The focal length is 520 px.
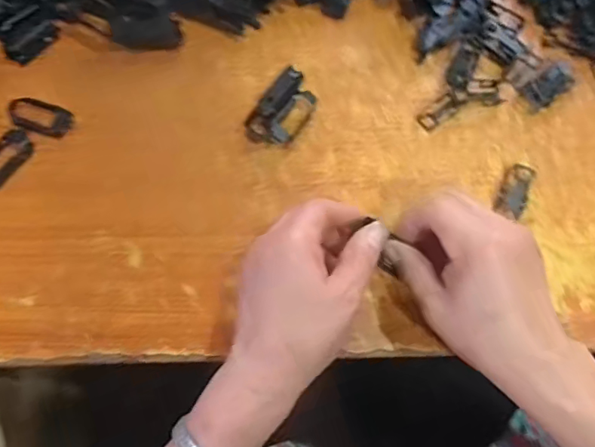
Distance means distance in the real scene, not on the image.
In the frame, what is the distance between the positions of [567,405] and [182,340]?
24.2cm

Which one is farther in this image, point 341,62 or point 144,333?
point 341,62

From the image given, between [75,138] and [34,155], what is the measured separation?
0.107ft

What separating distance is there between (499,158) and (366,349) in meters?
0.186

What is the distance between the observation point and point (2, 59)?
1.379ft

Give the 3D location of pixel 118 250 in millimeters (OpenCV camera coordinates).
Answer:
(-130, 19, 376)

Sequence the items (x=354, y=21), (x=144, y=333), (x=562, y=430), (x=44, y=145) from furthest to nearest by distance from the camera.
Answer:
(x=354, y=21) > (x=44, y=145) > (x=144, y=333) > (x=562, y=430)

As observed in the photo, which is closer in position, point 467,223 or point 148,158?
point 467,223

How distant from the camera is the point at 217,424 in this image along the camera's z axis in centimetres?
26.8

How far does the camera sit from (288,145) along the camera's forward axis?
1.326 ft

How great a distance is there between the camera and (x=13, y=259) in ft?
1.214

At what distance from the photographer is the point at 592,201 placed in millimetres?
403

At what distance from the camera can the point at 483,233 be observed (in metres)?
0.294

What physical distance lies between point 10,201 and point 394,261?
0.280m

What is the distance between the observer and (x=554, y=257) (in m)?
0.387

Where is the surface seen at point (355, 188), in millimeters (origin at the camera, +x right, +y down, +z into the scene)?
(45, -27, 398)

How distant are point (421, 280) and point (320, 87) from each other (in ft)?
0.612

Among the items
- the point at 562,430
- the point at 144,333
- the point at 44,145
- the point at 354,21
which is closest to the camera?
the point at 562,430

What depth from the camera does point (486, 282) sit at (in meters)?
0.292

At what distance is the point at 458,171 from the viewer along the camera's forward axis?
1.331 ft

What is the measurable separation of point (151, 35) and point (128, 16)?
24 millimetres

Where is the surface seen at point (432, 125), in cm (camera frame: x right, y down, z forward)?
(10.9, -7.9, 41.7)
